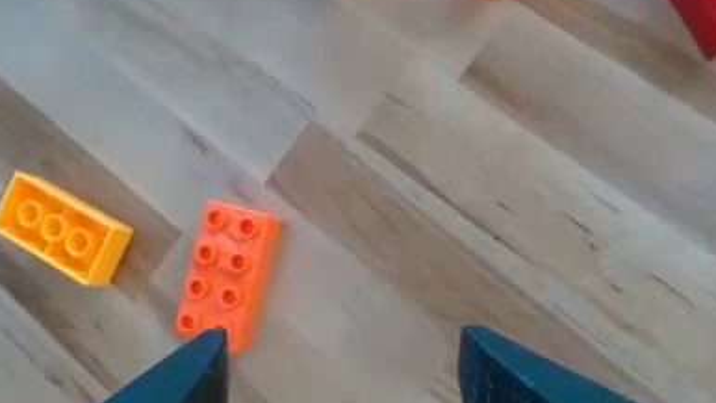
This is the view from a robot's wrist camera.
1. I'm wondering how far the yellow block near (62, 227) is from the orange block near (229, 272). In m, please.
0.087 meters
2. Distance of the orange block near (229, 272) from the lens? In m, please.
0.267 meters
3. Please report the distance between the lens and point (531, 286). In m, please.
0.268 meters
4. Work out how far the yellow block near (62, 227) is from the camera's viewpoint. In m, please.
0.277 meters
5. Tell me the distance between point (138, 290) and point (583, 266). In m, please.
0.208 meters
